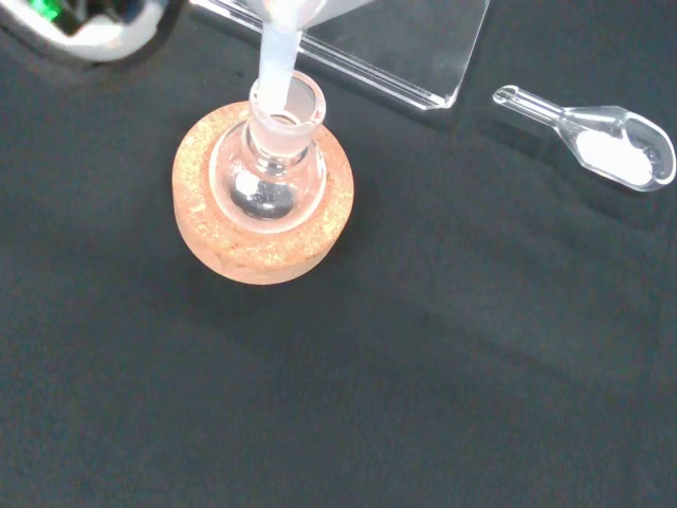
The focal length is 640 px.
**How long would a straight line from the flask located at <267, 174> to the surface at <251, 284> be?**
I get 6.2 cm.

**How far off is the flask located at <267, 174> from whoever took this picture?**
25.5 cm or so.

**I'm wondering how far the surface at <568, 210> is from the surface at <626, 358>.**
It's about 8.1 cm.

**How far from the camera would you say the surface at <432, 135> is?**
It's about 34.1 cm away.

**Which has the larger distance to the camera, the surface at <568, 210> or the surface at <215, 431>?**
The surface at <568, 210>, I'd say.

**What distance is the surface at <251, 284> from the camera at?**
Approximately 29.5 cm.

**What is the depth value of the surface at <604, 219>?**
35.0 cm or so.

